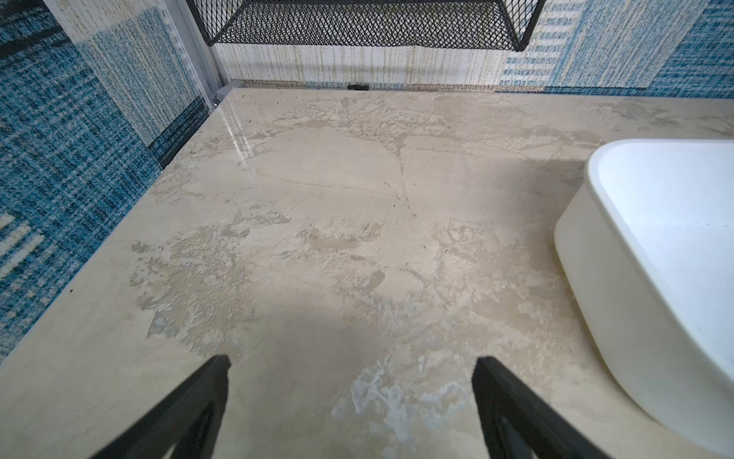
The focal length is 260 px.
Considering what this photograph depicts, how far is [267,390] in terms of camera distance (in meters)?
0.15

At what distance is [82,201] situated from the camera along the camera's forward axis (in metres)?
0.27

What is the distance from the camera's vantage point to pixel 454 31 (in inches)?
12.38

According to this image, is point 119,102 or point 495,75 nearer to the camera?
point 119,102

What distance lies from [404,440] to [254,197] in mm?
215

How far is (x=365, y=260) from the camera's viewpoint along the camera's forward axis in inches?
7.99

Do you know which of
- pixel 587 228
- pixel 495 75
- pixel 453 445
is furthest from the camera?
pixel 495 75

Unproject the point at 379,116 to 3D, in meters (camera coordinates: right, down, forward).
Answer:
(0.028, -0.128, 0.327)

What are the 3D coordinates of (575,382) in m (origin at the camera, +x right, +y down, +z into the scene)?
(0.126, 0.086, 0.147)

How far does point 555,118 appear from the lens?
0.31m

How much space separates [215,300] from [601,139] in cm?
40.4

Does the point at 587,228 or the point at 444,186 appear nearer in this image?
the point at 587,228

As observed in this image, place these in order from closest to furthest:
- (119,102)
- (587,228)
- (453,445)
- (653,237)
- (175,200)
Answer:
(453,445) < (587,228) < (653,237) < (175,200) < (119,102)

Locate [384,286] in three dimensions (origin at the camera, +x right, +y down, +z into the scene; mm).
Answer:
(19, 43, 189)

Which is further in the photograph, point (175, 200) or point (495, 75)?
point (495, 75)

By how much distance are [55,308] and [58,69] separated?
20.9 centimetres

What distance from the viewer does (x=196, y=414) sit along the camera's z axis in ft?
0.25

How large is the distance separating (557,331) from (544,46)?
1.184 feet

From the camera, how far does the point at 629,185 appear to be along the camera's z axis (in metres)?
0.18

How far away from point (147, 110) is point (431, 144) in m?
0.36

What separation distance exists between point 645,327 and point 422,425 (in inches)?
4.61

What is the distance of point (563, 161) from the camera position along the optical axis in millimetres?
260

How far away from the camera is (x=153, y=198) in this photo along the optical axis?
263 millimetres
